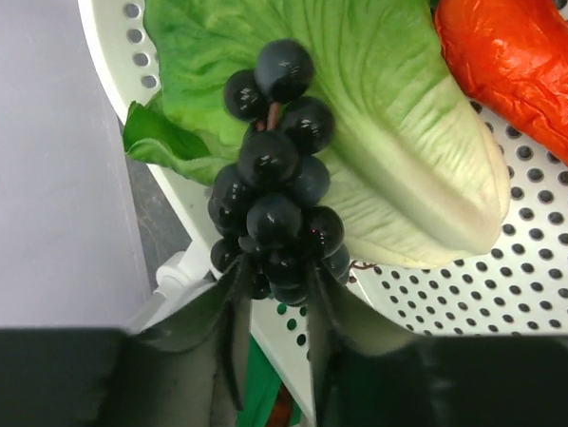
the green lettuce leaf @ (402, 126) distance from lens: 12.6 centimetres
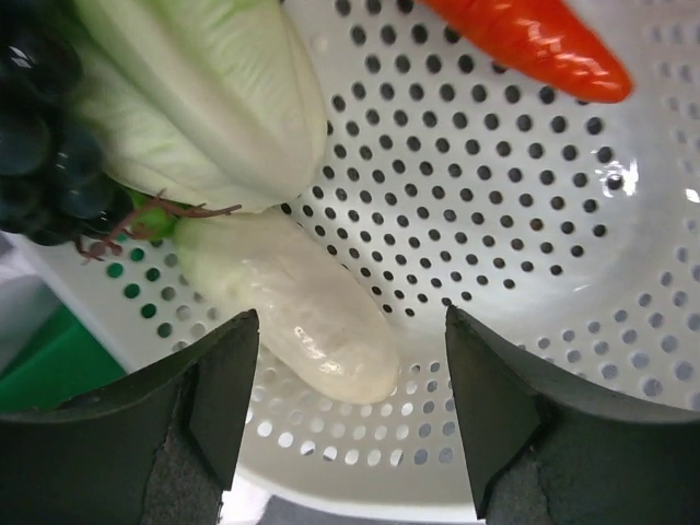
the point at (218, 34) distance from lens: 11.3 centimetres
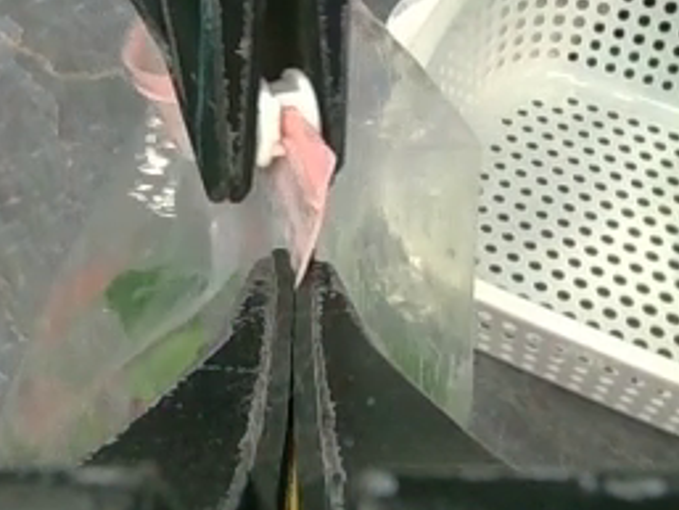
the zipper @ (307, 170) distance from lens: 15.8 centimetres
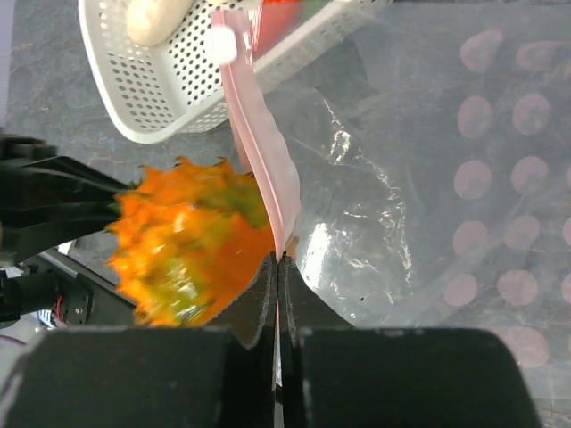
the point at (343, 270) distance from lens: 34.8 centimetres
